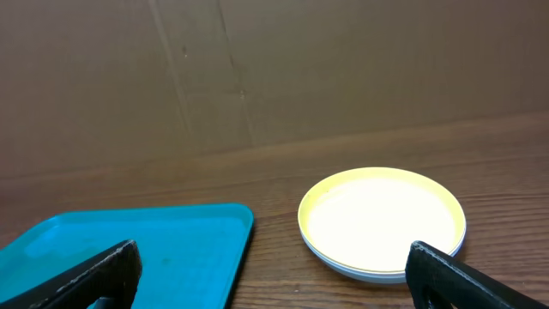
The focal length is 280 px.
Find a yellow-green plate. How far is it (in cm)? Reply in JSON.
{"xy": [383, 225], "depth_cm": 34.0}
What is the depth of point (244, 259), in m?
0.343
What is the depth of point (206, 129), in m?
0.653
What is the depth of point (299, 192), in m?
0.446
